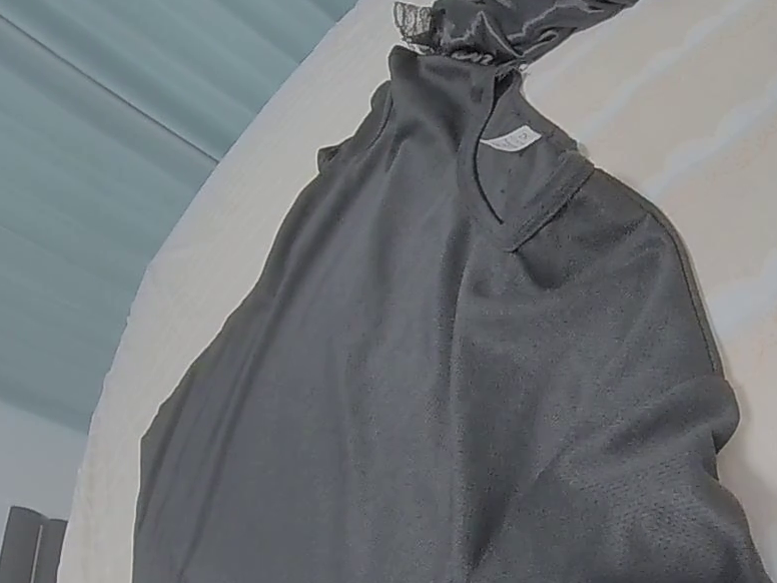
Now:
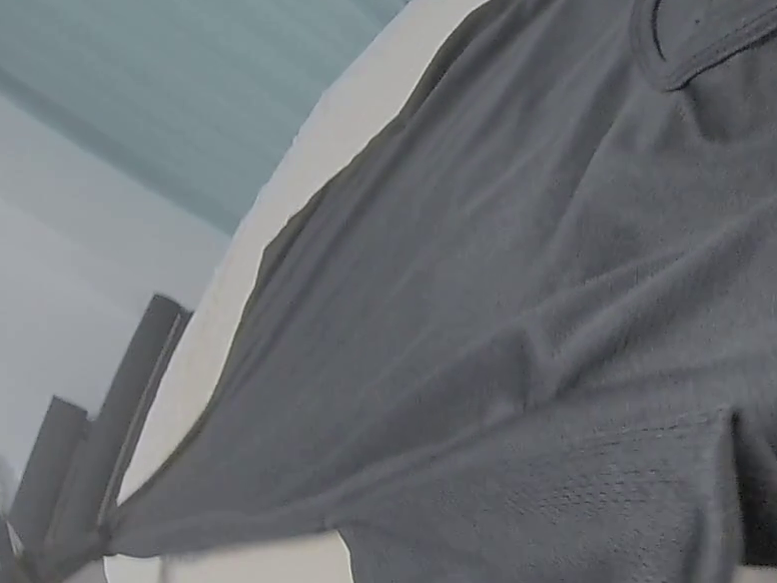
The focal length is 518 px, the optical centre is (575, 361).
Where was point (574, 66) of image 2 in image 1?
[415, 234]
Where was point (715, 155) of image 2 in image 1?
[551, 294]
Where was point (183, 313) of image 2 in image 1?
[48, 521]
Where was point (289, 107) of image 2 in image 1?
[115, 286]
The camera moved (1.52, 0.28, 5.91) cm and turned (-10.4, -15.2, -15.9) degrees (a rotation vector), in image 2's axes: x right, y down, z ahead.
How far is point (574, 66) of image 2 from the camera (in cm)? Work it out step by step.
Same point in image 1: (415, 234)
Lens distortion: too large to triangulate
Depth ≈ 24.8 cm
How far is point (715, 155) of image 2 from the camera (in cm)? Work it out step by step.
Same point in image 1: (551, 294)
Lens distortion: too large to triangulate
Depth ≈ 14.6 cm
